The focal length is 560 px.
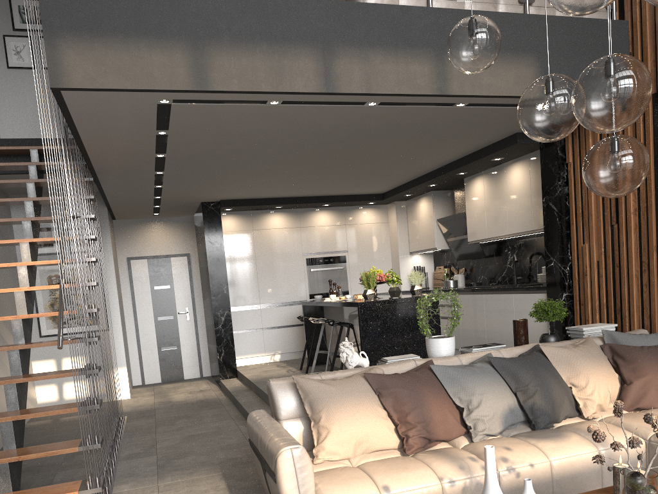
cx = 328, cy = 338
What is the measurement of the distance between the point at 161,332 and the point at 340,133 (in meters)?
5.38

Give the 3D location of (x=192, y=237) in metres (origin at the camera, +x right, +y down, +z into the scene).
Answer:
(-2.24, -1.65, 9.21)

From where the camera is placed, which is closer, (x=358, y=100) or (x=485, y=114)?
(x=358, y=100)

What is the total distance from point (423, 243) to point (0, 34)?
624cm

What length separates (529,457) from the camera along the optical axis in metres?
2.99

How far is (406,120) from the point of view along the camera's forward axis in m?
4.66

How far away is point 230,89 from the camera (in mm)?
3611

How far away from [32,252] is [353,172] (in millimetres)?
3582

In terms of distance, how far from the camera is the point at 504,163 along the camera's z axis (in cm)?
637

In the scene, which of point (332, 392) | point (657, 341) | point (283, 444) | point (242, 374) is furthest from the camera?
point (242, 374)

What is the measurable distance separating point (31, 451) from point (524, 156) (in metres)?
5.39

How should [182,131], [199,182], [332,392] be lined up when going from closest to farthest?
[332,392]
[182,131]
[199,182]

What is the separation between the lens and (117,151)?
4831 mm

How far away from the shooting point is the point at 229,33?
3.59m

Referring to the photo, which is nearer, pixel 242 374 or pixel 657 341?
pixel 657 341

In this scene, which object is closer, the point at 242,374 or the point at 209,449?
the point at 209,449

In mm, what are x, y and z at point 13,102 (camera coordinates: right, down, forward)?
(-4077, -3045, 7261)

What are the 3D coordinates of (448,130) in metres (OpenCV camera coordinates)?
(1.09, -1.89, 5.11)

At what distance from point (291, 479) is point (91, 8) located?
298 centimetres

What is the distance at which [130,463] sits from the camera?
4767 millimetres

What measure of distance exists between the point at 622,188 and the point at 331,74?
2326mm

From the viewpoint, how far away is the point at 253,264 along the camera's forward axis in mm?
8468

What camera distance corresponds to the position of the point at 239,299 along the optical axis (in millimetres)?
8435
